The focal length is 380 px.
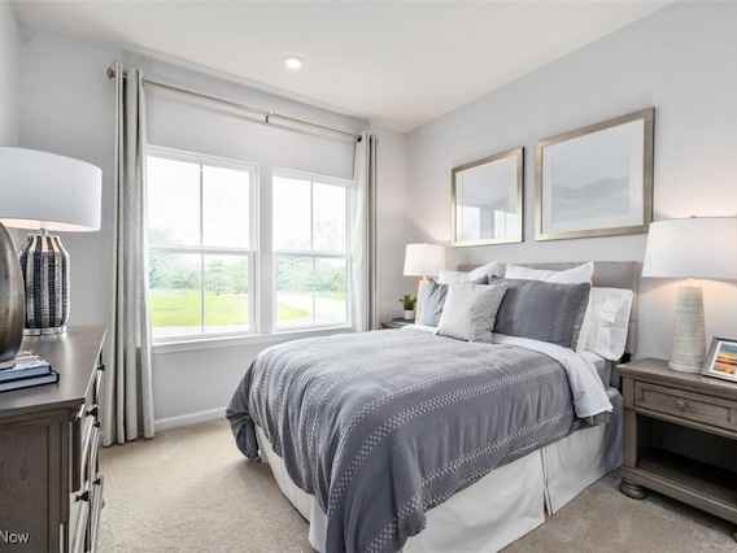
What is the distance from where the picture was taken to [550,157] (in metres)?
2.92

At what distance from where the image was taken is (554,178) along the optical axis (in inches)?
114

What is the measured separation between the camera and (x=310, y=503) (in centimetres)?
176

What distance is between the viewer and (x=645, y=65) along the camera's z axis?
7.87ft

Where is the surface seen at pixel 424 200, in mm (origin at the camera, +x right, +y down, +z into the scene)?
(618, -828, 4162)

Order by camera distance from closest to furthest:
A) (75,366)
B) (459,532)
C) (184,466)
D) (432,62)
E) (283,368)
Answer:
(75,366) < (459,532) < (283,368) < (184,466) < (432,62)

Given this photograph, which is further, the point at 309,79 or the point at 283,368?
the point at 309,79

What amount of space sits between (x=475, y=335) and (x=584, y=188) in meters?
1.37

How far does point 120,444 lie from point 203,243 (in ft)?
5.22

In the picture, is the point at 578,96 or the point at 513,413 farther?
the point at 578,96

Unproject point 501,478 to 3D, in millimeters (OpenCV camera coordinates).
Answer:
(592, 897, 1690)

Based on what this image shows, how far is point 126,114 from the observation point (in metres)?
2.74

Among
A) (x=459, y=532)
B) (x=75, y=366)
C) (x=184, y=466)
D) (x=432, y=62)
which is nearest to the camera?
(x=75, y=366)

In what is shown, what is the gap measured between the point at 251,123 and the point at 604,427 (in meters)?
3.49

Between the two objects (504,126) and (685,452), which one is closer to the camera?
(685,452)

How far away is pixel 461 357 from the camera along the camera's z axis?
194 centimetres

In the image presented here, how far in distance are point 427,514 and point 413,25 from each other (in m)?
2.75

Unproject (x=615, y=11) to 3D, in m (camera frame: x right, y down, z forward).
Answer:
(1.53, -1.64, 2.34)

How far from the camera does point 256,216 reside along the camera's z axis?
11.3 feet

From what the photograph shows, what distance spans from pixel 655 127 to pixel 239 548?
10.6ft

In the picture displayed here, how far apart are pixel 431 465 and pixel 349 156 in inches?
128

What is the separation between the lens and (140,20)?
2461 millimetres

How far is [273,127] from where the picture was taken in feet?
11.4
